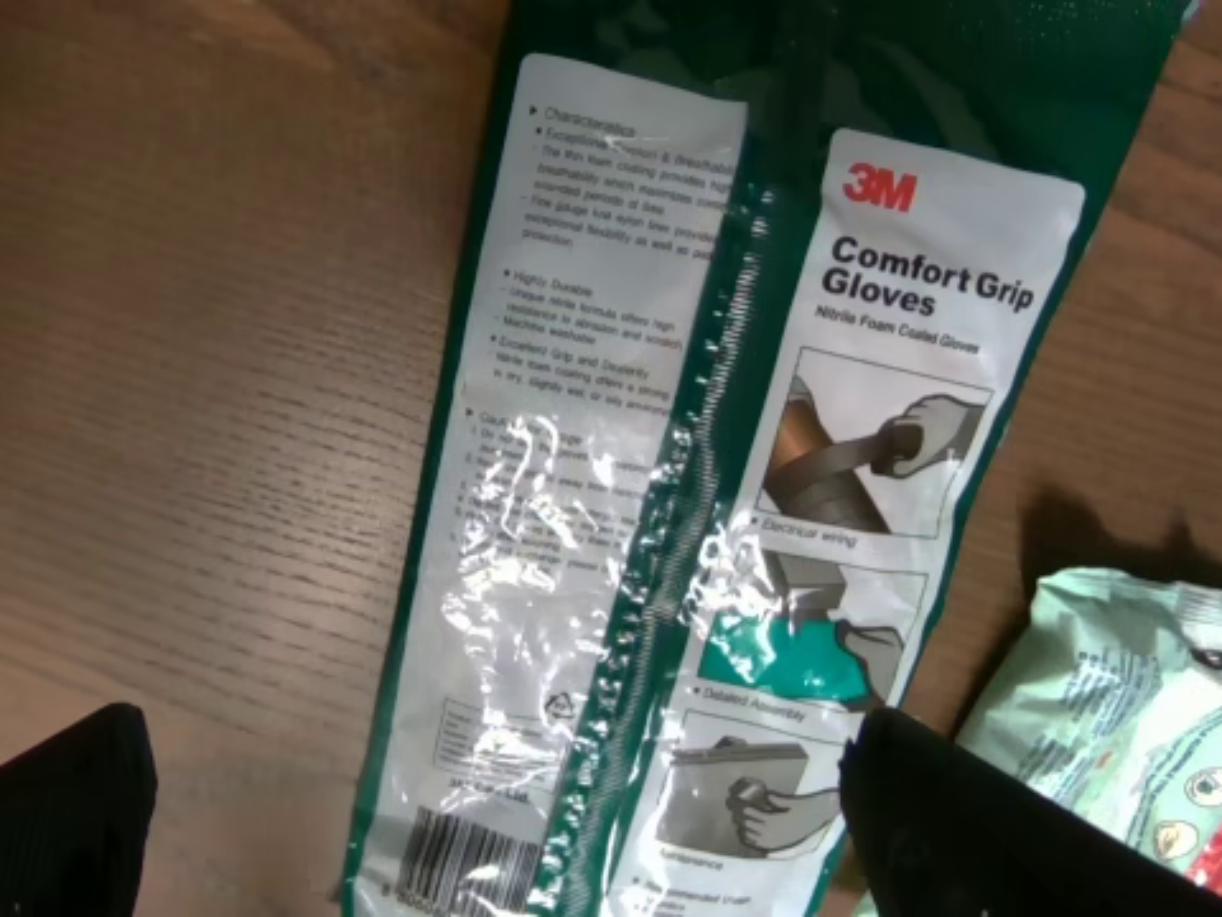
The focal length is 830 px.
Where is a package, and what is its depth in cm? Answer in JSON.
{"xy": [795, 182], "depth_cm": 17.8}
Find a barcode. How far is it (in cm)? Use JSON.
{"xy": [467, 864], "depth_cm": 22.8}
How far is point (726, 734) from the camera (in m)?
0.21
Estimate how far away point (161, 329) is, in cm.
20.7
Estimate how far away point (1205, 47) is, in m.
0.18
